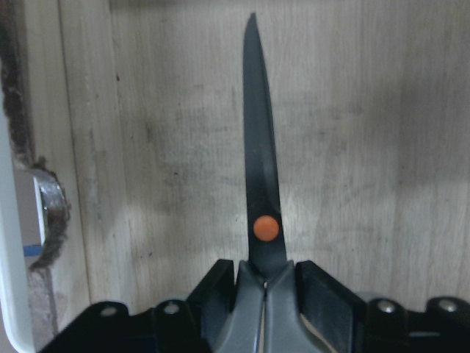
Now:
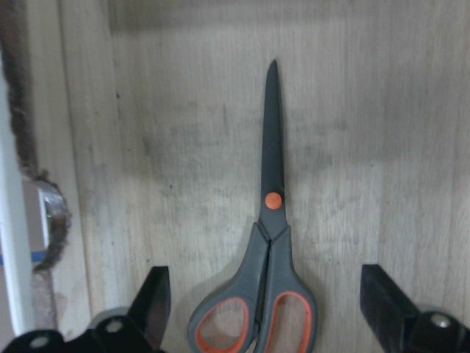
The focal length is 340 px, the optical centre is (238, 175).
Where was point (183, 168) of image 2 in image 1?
[189, 155]
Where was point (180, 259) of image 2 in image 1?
[185, 252]
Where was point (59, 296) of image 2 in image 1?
[59, 296]
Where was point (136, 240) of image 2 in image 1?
[139, 233]
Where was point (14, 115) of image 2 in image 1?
[7, 95]
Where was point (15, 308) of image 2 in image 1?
[9, 308]
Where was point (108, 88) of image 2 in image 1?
[107, 69]
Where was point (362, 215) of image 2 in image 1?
[377, 203]
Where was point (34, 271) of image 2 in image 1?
[31, 269]
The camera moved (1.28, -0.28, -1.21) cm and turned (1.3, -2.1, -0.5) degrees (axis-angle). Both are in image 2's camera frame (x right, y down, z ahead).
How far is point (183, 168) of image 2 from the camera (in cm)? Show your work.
In image 1: (189, 155)
Lens distortion: small
Without the rotation = (189, 155) rotated by (-1.3, 2.1, 0.5) degrees = (202, 162)
Disparity in x = 202 - 183 = 19 px
Pixels from centre = 202 - 238 = -36 px
Depth = (focal length * move right - pixels from centre * move ahead) / disparity = (340 * 1.28 - (-36) * (-1.21)) / 19 = (435.2 - 43.56) / 19 = 391.64 / 19 = 20.6 cm
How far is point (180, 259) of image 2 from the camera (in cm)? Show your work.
In image 1: (185, 252)
Lens distortion: small
Without the rotation = (185, 252) rotated by (-1.3, 2.1, 0.5) degrees = (197, 259)
Disparity in x = 197 - 180 = 17 px
Pixels from centre = 197 - 238 = -41 px
Depth = (focal length * move right - pixels from centre * move ahead) / disparity = (340 * 1.28 - (-41) * (-1.21)) / 17 = (435.2 - 49.61) / 17 = 385.59 / 17 = 22.7 cm
